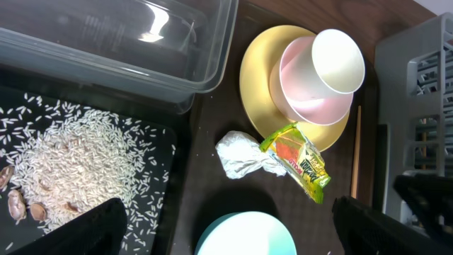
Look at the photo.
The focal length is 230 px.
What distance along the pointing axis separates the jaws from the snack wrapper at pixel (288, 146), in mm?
approx. 171 mm
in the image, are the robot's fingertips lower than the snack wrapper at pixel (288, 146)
yes
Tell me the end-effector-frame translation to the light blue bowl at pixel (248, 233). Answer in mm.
right 24 mm / down 162 mm / forward 120 mm
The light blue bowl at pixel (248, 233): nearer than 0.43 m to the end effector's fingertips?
yes
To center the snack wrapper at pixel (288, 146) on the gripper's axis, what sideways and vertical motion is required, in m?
right 0.073 m / down 0.071 m
